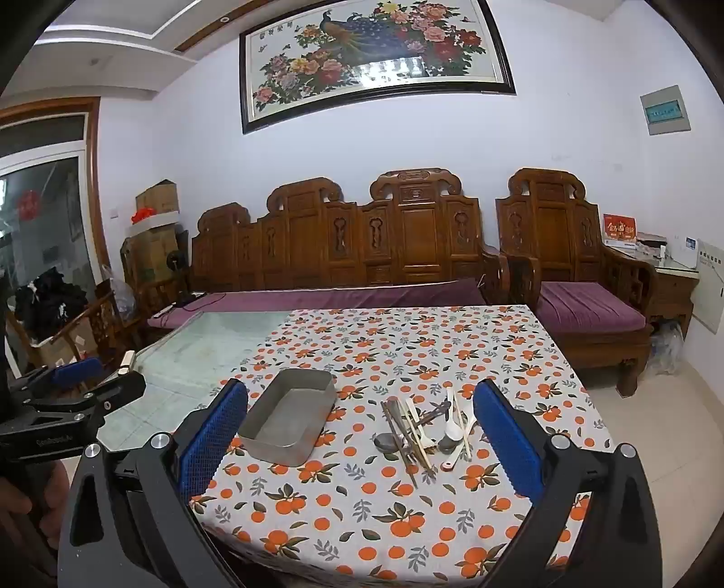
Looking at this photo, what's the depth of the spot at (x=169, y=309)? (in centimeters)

158.9

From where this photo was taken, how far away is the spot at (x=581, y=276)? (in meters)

1.232

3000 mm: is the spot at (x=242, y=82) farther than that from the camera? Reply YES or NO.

NO

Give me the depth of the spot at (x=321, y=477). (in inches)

14.3

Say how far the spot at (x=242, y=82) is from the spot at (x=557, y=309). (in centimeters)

239.6

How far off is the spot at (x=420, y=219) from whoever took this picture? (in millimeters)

1483

